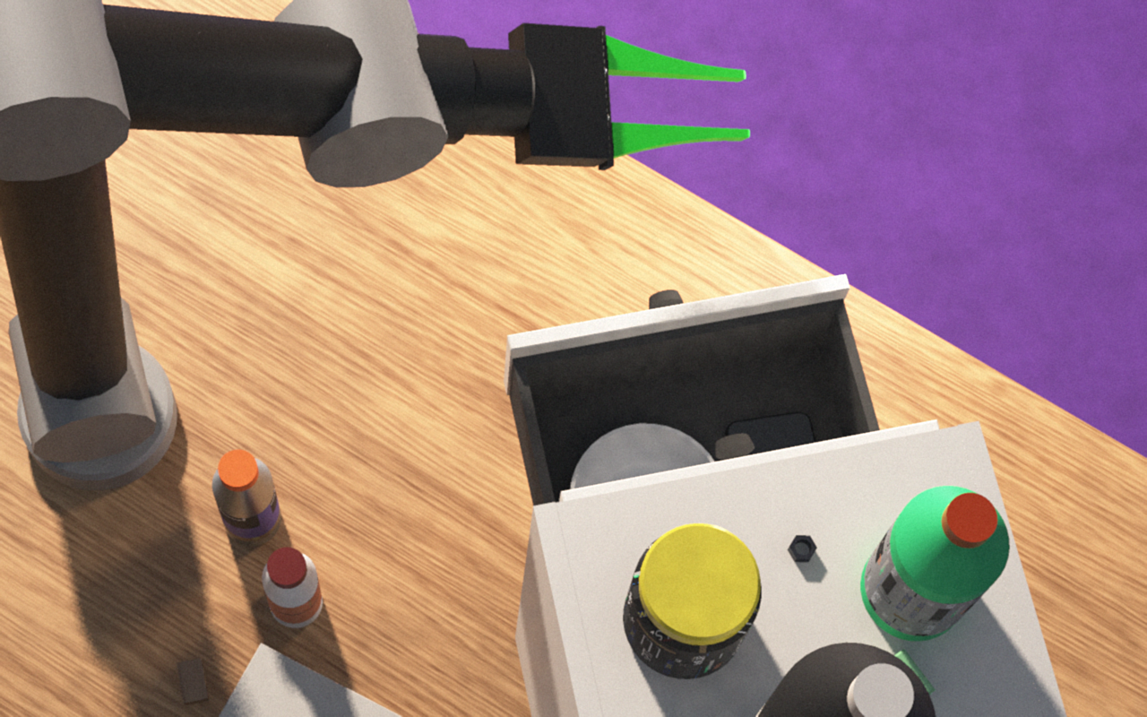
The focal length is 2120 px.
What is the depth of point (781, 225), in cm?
266.3
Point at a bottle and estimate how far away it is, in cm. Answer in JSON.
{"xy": [246, 498], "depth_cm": 164.4}
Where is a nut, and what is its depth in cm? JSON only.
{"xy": [807, 542], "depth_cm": 138.1}
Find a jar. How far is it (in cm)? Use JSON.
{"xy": [692, 600], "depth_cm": 126.5}
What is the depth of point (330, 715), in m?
1.67
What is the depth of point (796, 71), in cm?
274.2
